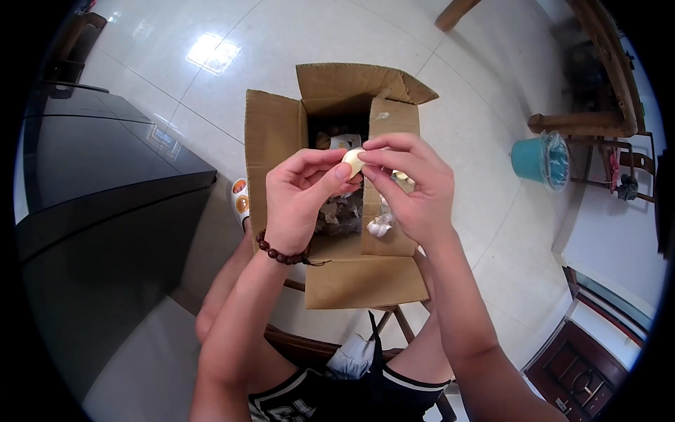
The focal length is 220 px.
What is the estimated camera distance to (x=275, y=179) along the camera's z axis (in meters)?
0.229

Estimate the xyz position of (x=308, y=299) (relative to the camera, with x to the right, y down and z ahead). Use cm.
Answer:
(-6.8, 18.6, 39.9)

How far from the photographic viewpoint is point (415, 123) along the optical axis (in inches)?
17.84

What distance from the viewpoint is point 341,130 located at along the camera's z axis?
1.951 ft

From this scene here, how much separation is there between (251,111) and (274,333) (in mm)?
473

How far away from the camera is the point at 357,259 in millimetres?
513

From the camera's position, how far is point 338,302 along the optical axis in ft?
1.302

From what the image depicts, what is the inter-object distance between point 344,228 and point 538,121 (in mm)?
1149

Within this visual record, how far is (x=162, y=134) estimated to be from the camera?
2.242ft

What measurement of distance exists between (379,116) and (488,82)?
829mm

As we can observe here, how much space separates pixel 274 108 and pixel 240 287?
0.322 m

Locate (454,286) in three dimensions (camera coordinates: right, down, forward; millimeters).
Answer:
(143, 103, 237)

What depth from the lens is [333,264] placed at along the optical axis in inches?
19.13

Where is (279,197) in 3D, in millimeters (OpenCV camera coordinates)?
(-68, -9, 225)

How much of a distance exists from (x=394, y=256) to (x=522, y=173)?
86.8cm

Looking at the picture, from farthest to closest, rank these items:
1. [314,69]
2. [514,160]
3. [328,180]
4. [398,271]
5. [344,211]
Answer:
[514,160], [344,211], [398,271], [314,69], [328,180]

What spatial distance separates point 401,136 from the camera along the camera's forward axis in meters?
0.206

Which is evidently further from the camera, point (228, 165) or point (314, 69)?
point (228, 165)

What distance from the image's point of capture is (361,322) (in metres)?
0.899

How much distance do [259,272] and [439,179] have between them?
0.215m

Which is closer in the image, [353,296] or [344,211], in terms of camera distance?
[353,296]

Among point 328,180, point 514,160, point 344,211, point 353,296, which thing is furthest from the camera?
point 514,160
